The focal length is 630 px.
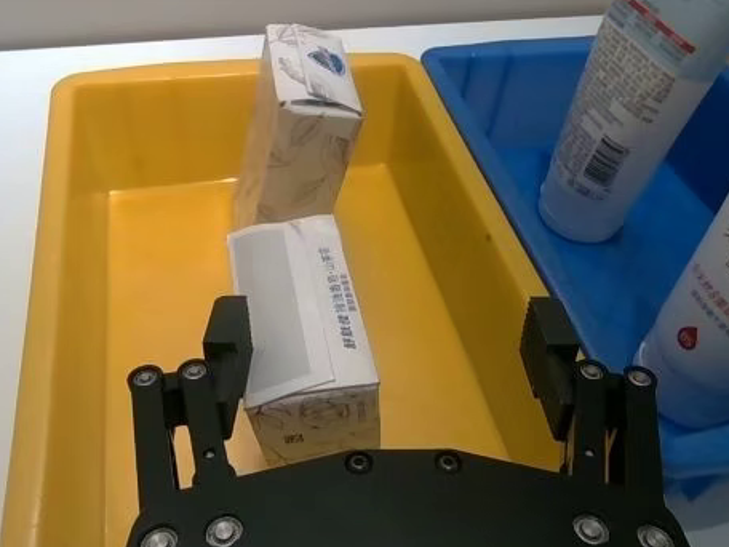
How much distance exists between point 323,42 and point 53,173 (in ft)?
0.424

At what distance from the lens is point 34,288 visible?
224 millimetres

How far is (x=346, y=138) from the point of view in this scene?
0.210 m

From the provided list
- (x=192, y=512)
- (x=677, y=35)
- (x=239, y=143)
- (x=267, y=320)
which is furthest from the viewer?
(x=239, y=143)

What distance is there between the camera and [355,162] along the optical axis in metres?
0.377

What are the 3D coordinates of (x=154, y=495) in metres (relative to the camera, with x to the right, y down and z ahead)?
(-0.041, 0.043, 0.124)

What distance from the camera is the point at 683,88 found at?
264 mm

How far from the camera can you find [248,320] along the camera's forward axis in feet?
0.578

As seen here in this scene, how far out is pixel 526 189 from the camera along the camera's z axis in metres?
0.375

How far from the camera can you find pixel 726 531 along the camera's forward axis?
25.4 cm

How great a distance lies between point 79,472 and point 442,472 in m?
0.152

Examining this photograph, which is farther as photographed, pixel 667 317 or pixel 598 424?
pixel 667 317

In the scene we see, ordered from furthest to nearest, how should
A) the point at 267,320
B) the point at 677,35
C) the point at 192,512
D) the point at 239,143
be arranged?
the point at 239,143
the point at 677,35
the point at 267,320
the point at 192,512

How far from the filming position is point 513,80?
1.169 ft

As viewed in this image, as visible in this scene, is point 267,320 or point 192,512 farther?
point 267,320

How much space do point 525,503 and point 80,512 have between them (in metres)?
0.162

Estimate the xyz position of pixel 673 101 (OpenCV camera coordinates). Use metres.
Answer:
(0.135, -0.075, 0.270)

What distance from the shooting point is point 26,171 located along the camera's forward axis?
0.349 meters

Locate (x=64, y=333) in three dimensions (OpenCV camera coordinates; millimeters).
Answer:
(-106, 21, 222)

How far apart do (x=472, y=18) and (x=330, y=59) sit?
13.52 inches

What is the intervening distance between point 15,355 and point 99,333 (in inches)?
1.63

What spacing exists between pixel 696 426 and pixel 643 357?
36 millimetres
